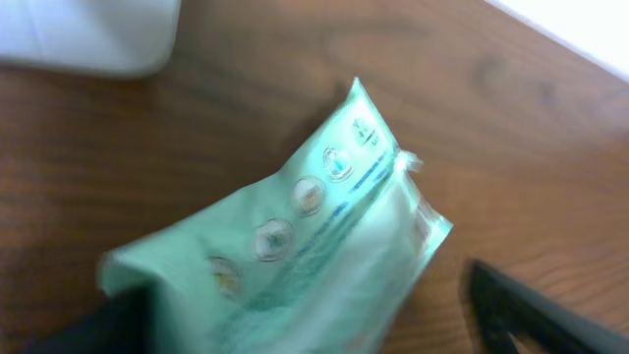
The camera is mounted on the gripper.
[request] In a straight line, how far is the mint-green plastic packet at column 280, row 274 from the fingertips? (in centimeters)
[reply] 2.0 centimeters from the fingertips.
